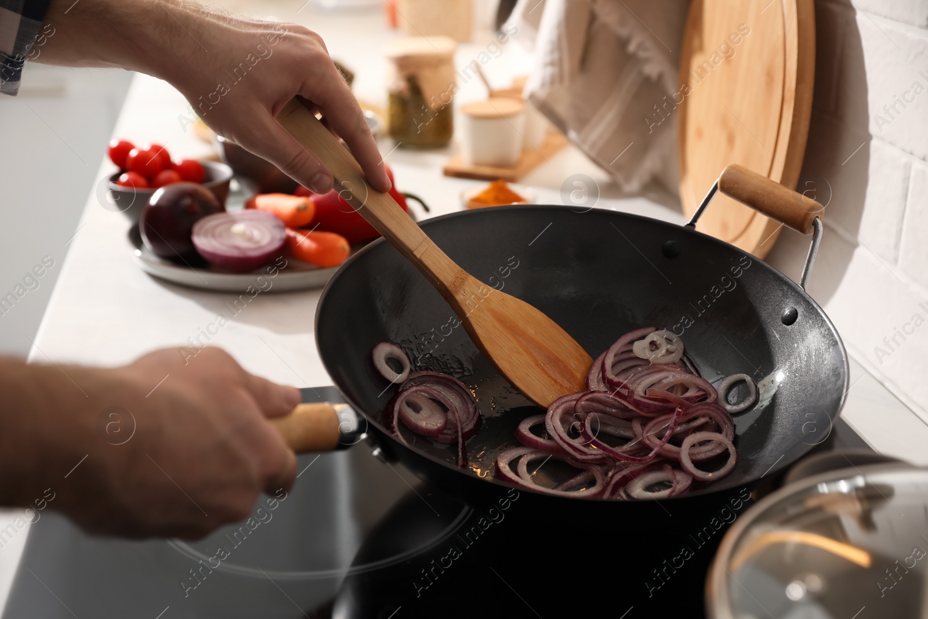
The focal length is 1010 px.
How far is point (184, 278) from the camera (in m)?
1.041
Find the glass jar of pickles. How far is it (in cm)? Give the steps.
Pixel: (421, 91)
Endpoints: (421, 37), (421, 148)
Size in the image = 148 - 37 = 111 px
True size ~ 14.8 cm
Depth = focal length * true size / size in the image = 1010 * 14.8 / 111 = 134.7 cm
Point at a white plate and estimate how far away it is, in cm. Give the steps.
Pixel: (225, 278)
Endpoints: (136, 263), (325, 283)
Size in the image = sqrt((325 - 136)**2 + (283 - 263)**2) = 190 px
True size ~ 19.8 cm
Depth = focal length * true size / size in the image = 1010 * 19.8 / 190 = 105.3 cm
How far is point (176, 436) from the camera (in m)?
0.615
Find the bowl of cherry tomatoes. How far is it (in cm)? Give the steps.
Pixel: (158, 176)
Endpoints: (109, 176), (231, 174)
Size in the image = sqrt((231 - 109)**2 + (176 - 174)**2) = 122 px
True size ~ 13.5 cm
Depth = focal length * true size / size in the image = 1010 * 13.5 / 122 = 111.8 cm
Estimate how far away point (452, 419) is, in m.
0.829
